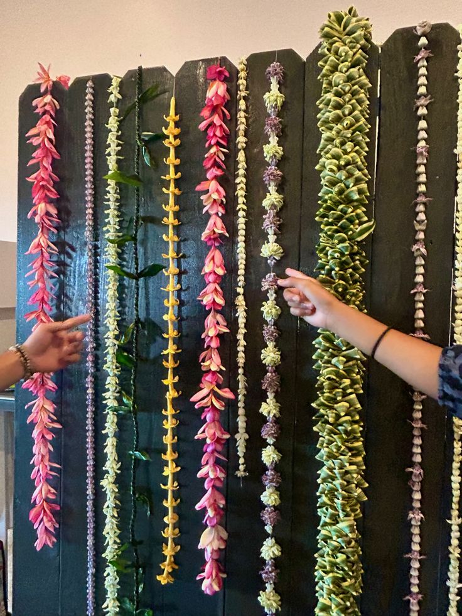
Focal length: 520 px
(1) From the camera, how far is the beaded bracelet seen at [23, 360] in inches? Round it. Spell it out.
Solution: thirty-nine inches
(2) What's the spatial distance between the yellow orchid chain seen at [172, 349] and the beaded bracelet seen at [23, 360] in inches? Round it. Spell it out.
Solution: eleven inches
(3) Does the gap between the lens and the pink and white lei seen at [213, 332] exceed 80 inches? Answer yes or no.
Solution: no
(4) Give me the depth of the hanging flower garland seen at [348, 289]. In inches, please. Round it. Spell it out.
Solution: thirty-seven inches
